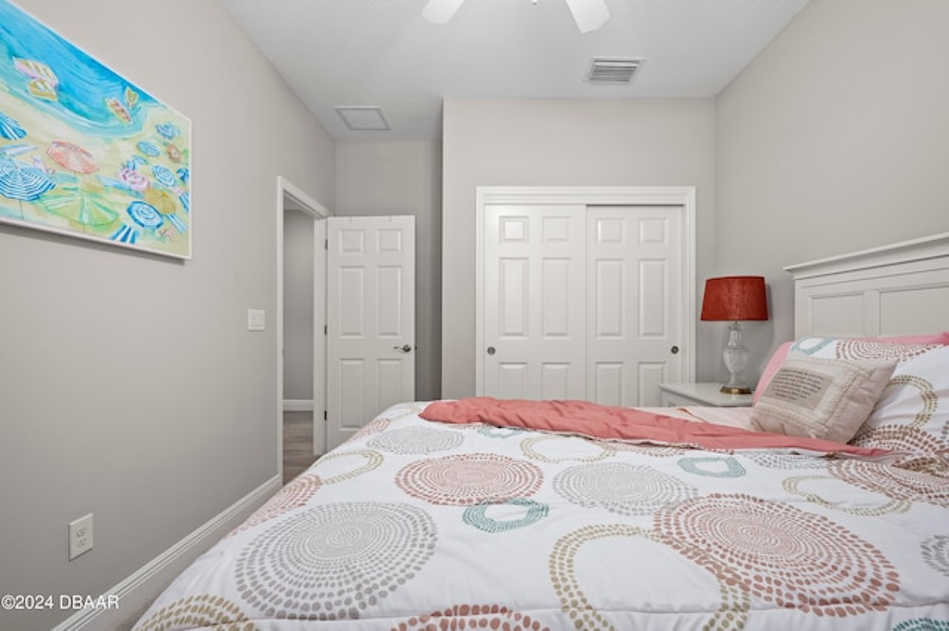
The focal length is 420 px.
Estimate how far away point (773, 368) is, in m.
1.860
